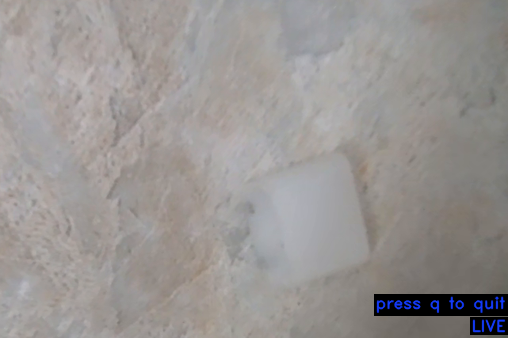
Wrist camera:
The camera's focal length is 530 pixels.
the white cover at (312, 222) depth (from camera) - 10cm
